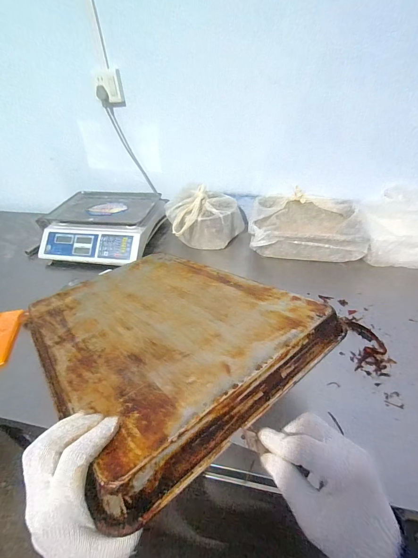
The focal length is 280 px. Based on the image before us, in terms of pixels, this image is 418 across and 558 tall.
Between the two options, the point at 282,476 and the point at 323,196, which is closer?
the point at 282,476

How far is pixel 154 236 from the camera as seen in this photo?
990mm

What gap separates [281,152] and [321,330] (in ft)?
2.324

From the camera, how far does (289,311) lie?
432 millimetres

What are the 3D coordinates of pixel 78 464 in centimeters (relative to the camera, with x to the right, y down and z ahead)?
(-11.7, 16.5, 25.0)

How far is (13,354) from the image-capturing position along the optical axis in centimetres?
62.4

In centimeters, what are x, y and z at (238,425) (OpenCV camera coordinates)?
(3.3, 16.3, 31.0)

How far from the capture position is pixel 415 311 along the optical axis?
665mm

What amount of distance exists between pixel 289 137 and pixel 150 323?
746mm

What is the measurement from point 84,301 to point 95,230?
0.355 m

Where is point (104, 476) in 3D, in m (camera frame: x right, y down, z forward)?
(-0.092, 0.174, 0.247)

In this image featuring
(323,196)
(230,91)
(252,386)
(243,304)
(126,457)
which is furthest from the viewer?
(323,196)

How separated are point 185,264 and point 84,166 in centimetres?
68.2

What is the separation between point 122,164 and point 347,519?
3.591 feet

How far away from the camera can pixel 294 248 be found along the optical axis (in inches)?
31.90

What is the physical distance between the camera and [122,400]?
32.6cm

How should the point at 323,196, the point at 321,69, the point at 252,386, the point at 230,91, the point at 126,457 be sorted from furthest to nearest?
the point at 323,196 → the point at 230,91 → the point at 321,69 → the point at 252,386 → the point at 126,457

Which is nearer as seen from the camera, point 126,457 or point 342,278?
point 126,457

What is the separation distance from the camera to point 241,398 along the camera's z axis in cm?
31.2

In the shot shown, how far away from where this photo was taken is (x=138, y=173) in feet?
3.389

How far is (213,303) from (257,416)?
0.217 metres

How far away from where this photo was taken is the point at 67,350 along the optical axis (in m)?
0.445
